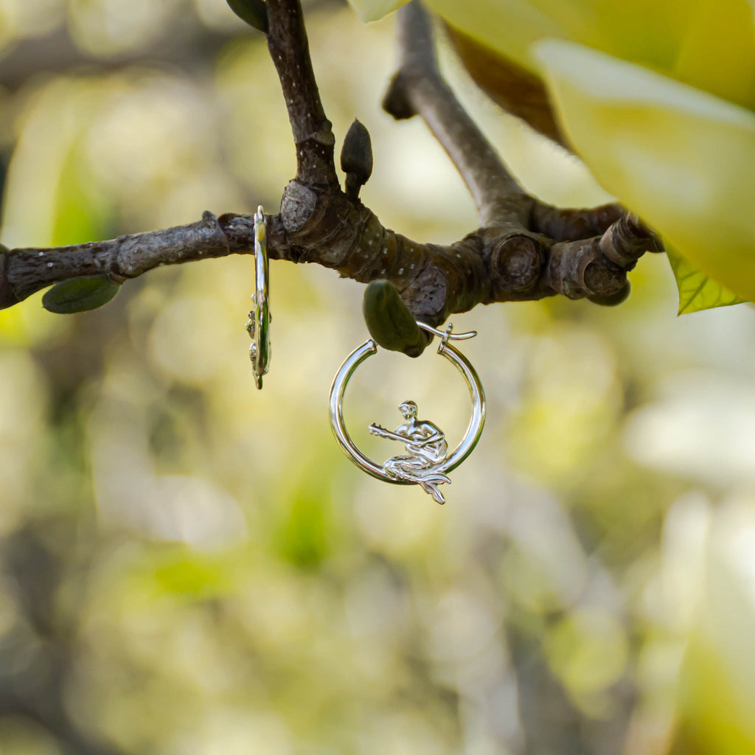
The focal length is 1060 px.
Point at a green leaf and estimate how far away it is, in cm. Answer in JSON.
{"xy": [79, 294], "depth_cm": 13.7}
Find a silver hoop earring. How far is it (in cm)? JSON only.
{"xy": [414, 430], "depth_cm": 17.2}
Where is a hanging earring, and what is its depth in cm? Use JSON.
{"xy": [259, 305], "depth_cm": 14.7}
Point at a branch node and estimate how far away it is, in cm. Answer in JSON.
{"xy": [516, 262], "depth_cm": 15.6}
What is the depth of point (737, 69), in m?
0.101
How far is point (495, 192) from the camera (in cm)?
18.6
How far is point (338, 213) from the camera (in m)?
0.138
